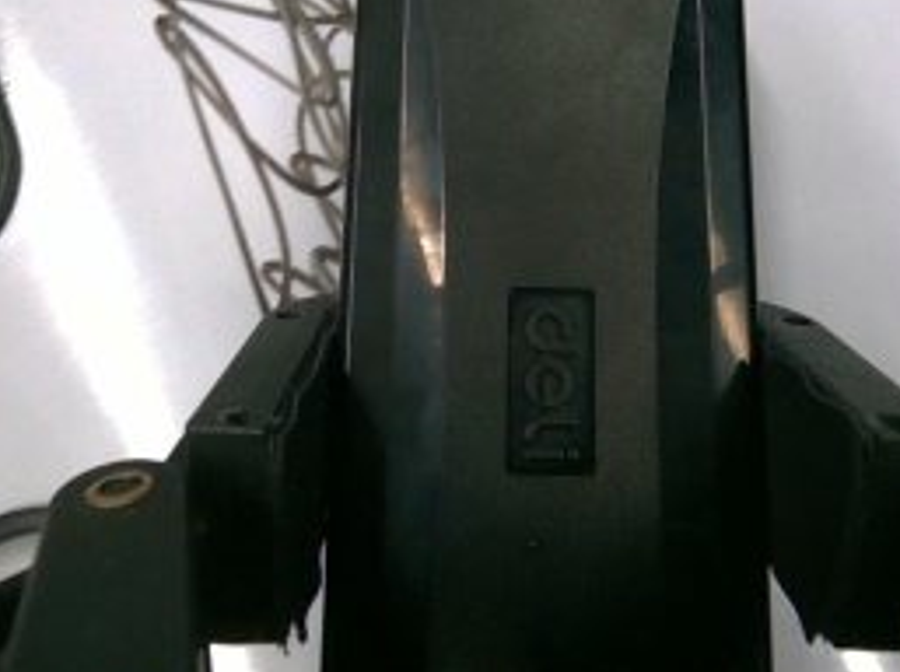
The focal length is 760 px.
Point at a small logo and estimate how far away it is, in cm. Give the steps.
Location: (551, 313)
Edge pixels: (551, 292), (551, 474)
Size in pixels = 474 - 292 = 182 px
Physical size ~ 1.8 cm
Distance from the camera = focal length * physical size / size in pixels = 760 * 1.8 / 182 = 7.5 cm
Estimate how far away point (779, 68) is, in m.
0.126
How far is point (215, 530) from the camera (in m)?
0.062
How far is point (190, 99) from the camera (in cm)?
12.2
